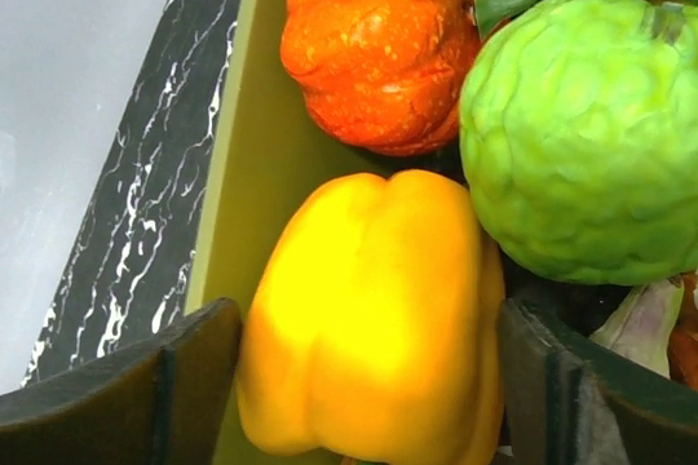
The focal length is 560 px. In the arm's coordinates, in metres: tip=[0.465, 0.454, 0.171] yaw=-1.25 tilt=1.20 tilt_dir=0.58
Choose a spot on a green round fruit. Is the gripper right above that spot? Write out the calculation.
Green round fruit: pixel (636, 103)
Spot straight below the gripper: (367, 309)
Error right in the image ≈ 0.074 m
Error up in the image ≈ 0.029 m
Image right, in the arm's axes = (cos(yaw), sin(yaw)) = (cos(-1.25), sin(-1.25)) = (0.315, -0.949)
Image up, in the arm's axes = (-sin(yaw), cos(yaw)) = (0.949, 0.315)
Move = error right × image right + error up × image up = 0.074 × (0.315, -0.949) + 0.029 × (0.949, 0.315) = (0.051, -0.061) m
New position = tip + move = (0.465, 0.454) + (0.051, -0.061) = (0.516, 0.393) m
Length of the move = √(0.051² + (-0.061)²) = 0.080 m
Lined up (within 0.02 m)? 0.080 ≥ 0.02, so no
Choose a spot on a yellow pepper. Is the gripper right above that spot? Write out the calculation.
Yellow pepper: pixel (369, 384)
Spot straight below the gripper: (367, 309)
Error right in the image ≈ 0.013 m
Error up in the image ≈ -0.020 m
Image right, in the arm's axes = (cos(yaw), sin(yaw)) = (cos(-1.25), sin(-1.25)) = (0.315, -0.949)
Image up, in the arm's axes = (-sin(yaw), cos(yaw)) = (0.949, 0.315)
Move = error right × image right + error up × image up = 0.013 × (0.315, -0.949) + (-0.020) × (0.949, 0.315) = (-0.015, -0.019) m
New position = tip + move = (0.465, 0.454) + (-0.015, -0.019) = (0.450, 0.435) m
Length of the move = √((-0.015)² + (-0.019)²) = 0.024 m
Lined up (within 0.02 m)? 0.024 ≥ 0.02, so no
